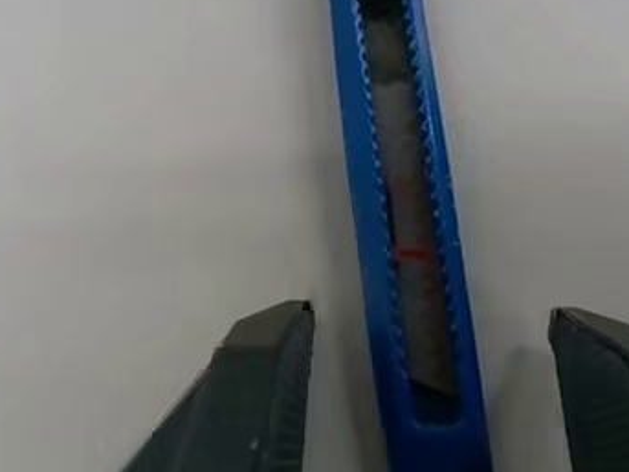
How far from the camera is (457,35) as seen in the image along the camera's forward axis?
11.5cm

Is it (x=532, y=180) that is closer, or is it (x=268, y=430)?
(x=268, y=430)

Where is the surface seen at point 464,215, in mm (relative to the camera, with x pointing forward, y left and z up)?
(105, -22, 3)

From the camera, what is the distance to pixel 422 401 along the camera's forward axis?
0.306 ft

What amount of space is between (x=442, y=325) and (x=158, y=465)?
44 millimetres

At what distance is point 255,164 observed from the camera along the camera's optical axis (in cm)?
11.0

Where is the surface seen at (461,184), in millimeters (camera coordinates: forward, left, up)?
(107, -22, 8)

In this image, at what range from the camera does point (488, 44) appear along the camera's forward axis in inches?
4.51

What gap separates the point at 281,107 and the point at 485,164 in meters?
0.032

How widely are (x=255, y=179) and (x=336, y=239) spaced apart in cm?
1.5

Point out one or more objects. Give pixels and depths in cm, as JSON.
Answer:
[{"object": "blue cutter", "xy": [402, 190], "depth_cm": 10.4}]

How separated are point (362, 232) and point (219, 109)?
32 millimetres

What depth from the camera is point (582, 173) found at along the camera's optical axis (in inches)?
4.19

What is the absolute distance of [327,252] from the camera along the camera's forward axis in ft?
0.343

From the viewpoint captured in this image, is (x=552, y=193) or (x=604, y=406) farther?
(x=552, y=193)

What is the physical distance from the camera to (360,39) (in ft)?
0.360

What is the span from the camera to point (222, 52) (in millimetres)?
117
